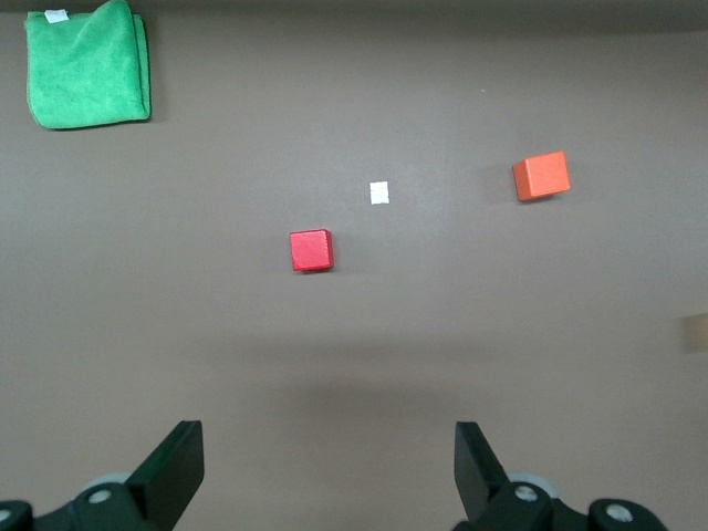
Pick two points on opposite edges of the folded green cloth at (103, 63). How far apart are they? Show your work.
Actual span ~ 16.4 cm
Opposite edges: (28, 72), (148, 58)
Span in pixels = sqrt((148 - 28)**2 + (72 - 58)**2) = 121 px
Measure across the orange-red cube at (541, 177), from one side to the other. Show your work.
Actual span ~ 5.4 cm
Opposite edges: (537, 155), (545, 197)
Span in pixels = sqrt((545 - 537)**2 + (197 - 155)**2) = 43 px
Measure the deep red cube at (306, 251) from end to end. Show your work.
Actual span ~ 5.4 cm
Opposite edges: (290, 253), (331, 249)
Span in pixels = sqrt((331 - 290)**2 + (253 - 249)**2) = 41 px
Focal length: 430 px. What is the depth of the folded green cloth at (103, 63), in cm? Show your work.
Depth = focal length * actual span / span in pixels = 430 * 16.4 / 121 = 58.3 cm
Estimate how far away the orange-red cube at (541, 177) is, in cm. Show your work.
Depth = focal length * actual span / span in pixels = 430 * 5.4 / 43 = 54.0 cm
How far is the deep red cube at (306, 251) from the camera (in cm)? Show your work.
Depth = focal length * actual span / span in pixels = 430 * 5.4 / 41 = 56.6 cm
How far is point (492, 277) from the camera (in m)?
0.587
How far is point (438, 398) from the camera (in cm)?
59.9
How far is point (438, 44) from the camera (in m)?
0.572
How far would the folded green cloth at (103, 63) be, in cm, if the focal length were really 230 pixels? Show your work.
Depth = focal length * actual span / span in pixels = 230 * 16.4 / 121 = 31.2 cm
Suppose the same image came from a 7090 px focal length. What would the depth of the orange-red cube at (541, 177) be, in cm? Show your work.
Depth = focal length * actual span / span in pixels = 7090 * 5.4 / 43 = 890.4 cm
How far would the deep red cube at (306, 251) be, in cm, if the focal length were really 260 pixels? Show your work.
Depth = focal length * actual span / span in pixels = 260 * 5.4 / 41 = 34.2 cm
